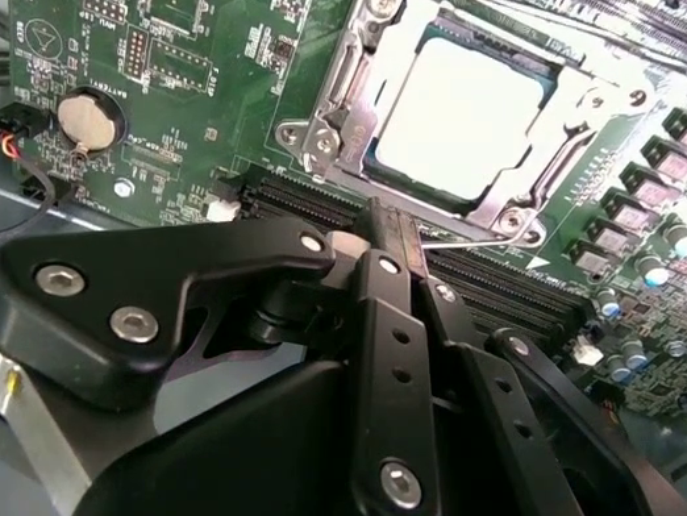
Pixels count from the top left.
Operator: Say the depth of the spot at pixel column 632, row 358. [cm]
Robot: 20.9
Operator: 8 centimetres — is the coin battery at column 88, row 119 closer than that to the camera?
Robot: no
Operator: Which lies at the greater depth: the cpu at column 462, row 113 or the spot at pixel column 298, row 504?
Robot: cpu at column 462, row 113
